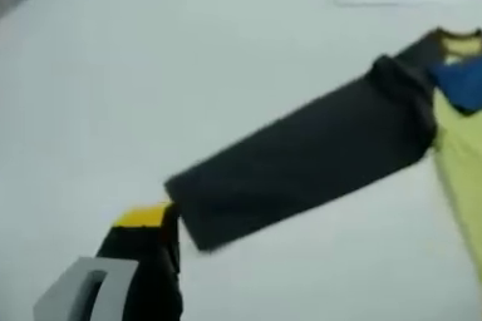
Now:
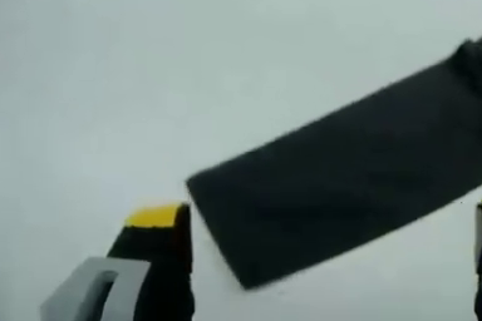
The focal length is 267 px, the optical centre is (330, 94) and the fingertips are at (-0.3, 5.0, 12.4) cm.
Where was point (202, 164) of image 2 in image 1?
[176, 172]
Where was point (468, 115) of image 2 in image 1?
[384, 120]
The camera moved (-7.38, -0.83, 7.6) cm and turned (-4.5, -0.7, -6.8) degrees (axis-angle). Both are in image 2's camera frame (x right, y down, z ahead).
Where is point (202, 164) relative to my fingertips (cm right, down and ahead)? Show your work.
Match in image 1: (176, 172)
Lens distortion: too large to triangulate
Depth ~ 17.0 cm
Right of the camera ~ -9.1 cm
Down from the camera ~ 5.0 cm
Offset = (right, down, depth) - fingertips = (-9.1, 5.0, 17.0) - (-0.3, 5.0, 12.4) = (-8.8, 0.0, 4.6) cm
Between the fingers? no
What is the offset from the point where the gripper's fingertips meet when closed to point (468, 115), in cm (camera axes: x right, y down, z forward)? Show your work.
Match in image 1: (384, 120)
Lens distortion: too large to triangulate
Depth ~ 23.6 cm
Right of the camera ~ 13.5 cm
Down from the camera ~ 2.1 cm
Offset = (right, down, depth) - fingertips = (13.5, 2.1, 23.6) - (-0.3, 5.0, 12.4) = (13.8, -2.9, 11.2) cm
Between the fingers? no
